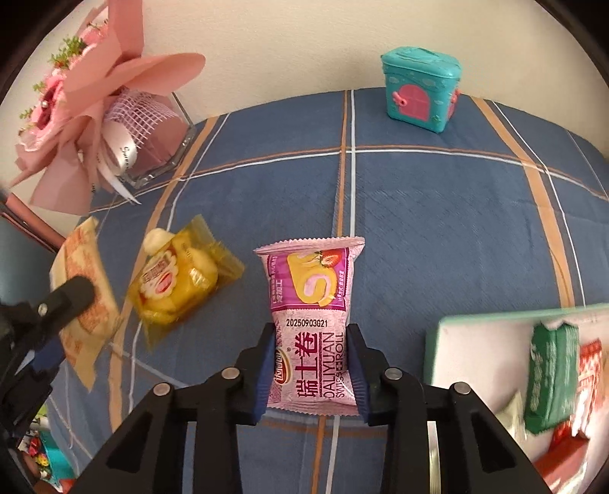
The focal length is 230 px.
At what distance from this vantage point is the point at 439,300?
13.8 cm

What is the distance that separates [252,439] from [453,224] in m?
0.217

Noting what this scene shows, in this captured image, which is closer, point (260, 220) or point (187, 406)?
point (187, 406)

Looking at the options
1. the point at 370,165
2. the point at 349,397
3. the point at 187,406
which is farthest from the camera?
the point at 370,165

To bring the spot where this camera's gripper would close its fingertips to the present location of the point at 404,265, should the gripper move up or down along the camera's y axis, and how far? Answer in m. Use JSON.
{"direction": "up", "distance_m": 0.038}

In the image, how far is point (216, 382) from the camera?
0.071 metres

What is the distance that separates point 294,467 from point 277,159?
0.270m

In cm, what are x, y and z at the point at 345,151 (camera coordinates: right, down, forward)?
(3.6, -11.3, 20.5)

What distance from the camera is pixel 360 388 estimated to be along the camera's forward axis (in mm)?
81

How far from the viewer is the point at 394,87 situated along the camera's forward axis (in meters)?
0.180

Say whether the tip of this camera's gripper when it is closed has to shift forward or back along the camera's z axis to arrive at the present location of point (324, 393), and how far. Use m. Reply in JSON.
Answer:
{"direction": "back", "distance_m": 0.026}

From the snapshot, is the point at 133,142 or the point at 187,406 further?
the point at 133,142

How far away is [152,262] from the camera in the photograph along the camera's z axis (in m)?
0.156

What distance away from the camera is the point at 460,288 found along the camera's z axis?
0.448 ft

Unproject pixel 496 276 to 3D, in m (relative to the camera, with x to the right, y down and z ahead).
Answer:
(0.138, 0.006, 0.132)

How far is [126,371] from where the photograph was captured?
0.169 meters

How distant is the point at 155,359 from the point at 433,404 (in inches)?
8.46

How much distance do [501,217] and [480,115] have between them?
0.608 ft

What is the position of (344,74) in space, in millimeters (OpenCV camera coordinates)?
(52, -277, 248)

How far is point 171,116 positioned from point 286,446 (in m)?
0.328

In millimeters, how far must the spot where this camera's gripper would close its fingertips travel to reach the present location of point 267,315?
44

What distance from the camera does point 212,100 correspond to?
0.291m

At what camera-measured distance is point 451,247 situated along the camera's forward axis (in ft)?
0.486

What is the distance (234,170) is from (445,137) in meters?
0.236

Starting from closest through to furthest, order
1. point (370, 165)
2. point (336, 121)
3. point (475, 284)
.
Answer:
point (475, 284), point (370, 165), point (336, 121)

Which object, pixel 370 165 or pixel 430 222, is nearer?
pixel 430 222

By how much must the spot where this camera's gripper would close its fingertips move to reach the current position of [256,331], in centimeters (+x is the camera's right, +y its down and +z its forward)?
(-3.8, 0.9, 3.0)
